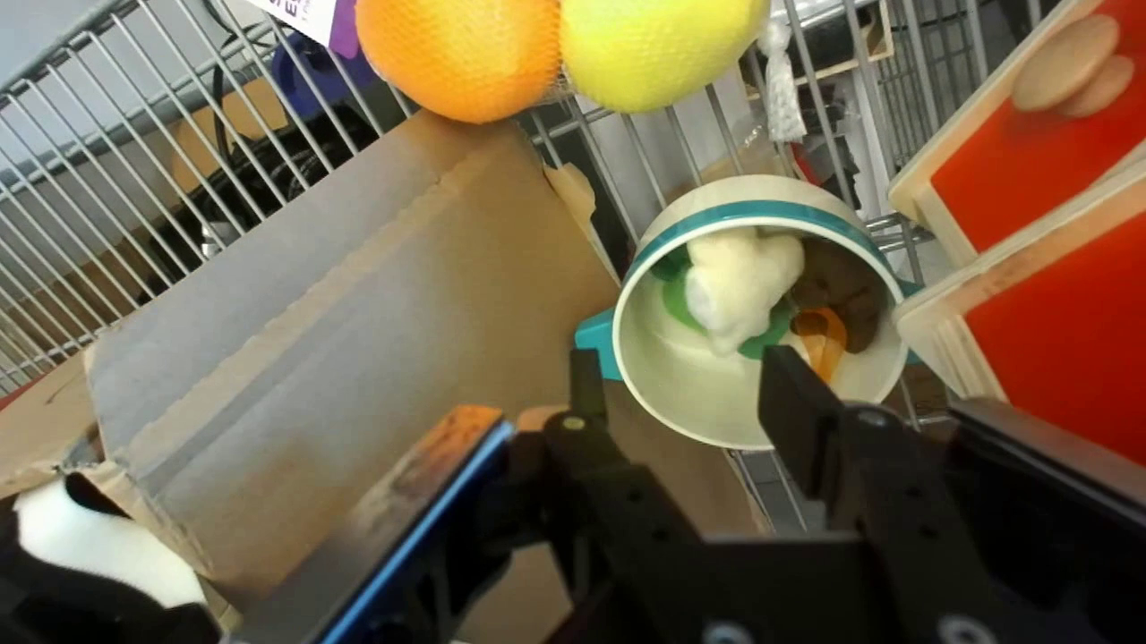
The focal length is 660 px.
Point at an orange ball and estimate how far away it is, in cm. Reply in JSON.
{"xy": [467, 52], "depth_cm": 24.8}
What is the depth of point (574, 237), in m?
0.341
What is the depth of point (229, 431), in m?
0.207
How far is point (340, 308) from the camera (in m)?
0.241
